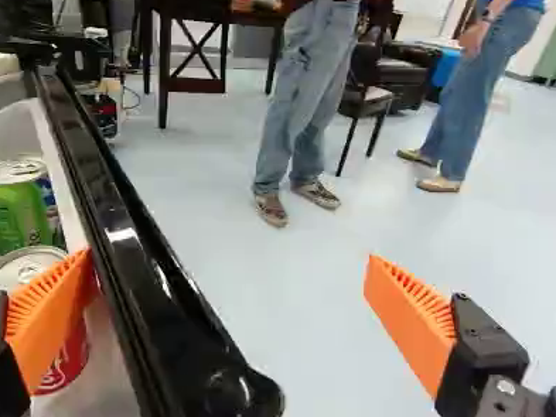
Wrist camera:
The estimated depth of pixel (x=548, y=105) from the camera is 16.1 ft.
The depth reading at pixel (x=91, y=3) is 7.0 ft.
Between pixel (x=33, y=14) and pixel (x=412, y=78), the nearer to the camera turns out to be pixel (x=33, y=14).
